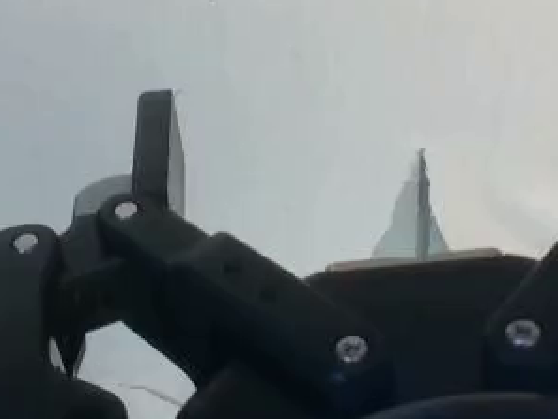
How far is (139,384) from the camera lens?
858 mm

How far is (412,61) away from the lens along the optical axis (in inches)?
25.56

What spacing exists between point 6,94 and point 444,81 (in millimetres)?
253

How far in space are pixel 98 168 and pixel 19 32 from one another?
0.350 feet

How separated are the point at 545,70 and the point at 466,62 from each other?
0.148 feet

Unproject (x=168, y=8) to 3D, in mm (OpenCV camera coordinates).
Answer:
(-60, -109, 624)

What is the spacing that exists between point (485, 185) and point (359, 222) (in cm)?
8.3

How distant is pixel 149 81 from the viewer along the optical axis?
25.95 inches

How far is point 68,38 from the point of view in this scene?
25.13 inches

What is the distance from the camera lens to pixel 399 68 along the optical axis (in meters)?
0.65

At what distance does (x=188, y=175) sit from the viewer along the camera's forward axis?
27.92 inches

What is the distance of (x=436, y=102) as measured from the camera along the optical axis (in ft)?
2.20

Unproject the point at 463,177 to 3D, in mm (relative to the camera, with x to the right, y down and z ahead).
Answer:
(114, -20, 712)

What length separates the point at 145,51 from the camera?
644mm

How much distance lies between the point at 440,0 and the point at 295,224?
0.18 m

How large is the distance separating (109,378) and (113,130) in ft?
0.80

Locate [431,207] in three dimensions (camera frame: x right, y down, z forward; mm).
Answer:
(97, -1, 730)

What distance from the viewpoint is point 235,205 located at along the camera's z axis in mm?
728
